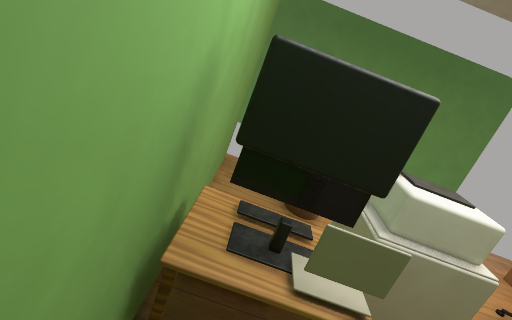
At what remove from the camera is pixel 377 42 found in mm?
5547

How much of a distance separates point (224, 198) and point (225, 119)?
767mm

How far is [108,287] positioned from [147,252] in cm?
36.5

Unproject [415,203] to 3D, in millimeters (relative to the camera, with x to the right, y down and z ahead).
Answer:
(800, 218, 1472)

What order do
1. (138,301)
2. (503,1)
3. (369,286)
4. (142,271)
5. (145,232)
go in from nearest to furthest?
(145,232)
(369,286)
(142,271)
(138,301)
(503,1)

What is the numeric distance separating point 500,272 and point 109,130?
4.996 metres

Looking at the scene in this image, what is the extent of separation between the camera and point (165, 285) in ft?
3.822

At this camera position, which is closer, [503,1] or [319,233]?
[319,233]

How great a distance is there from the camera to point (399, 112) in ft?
3.747

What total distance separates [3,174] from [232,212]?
1329 millimetres

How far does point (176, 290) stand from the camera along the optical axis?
1722 millimetres

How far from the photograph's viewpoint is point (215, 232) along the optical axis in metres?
1.378

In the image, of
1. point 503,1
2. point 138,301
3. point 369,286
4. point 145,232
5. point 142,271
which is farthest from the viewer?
point 503,1

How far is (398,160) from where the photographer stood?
120.1 centimetres

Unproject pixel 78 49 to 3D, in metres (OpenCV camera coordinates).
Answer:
(-0.210, -0.131, 0.347)

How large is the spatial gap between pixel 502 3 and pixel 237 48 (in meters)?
3.087

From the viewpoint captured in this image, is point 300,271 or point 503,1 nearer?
point 300,271

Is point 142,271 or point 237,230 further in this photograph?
point 237,230

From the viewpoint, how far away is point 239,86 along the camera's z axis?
2372 mm

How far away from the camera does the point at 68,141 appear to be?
0.394 metres

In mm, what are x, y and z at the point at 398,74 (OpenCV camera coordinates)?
(2764, -1658, 5695)

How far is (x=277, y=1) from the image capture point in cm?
295.0

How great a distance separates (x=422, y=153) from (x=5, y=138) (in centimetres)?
693.7
